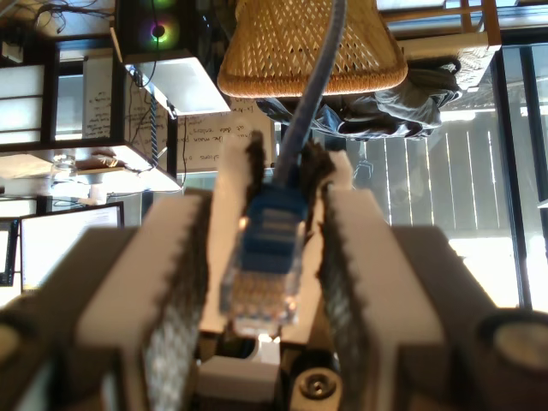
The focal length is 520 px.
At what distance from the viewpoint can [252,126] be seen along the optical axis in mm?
2470

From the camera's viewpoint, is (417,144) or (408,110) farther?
(417,144)

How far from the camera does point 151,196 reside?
260.1 cm

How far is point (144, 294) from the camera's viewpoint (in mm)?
70

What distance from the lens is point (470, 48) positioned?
6.124 feet

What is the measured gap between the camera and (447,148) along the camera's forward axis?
3.014 metres

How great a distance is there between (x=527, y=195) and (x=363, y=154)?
0.907 meters

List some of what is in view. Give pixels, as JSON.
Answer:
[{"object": "small blue plug", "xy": [261, 274]}]

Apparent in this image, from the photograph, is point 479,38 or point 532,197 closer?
point 479,38

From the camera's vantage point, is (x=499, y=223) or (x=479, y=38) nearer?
(x=479, y=38)

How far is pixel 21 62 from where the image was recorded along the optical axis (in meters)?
2.506

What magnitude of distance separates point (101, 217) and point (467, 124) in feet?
6.813

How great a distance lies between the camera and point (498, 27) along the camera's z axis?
1.872 meters

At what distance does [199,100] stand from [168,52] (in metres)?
0.363

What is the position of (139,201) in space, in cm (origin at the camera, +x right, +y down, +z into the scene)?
(-65.6, -3.6, 259.6)

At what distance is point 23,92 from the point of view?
8.136ft

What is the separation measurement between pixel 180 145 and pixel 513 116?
175.1 cm

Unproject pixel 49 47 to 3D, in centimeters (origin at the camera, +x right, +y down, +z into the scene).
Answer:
(-109.0, -78.9, 257.4)
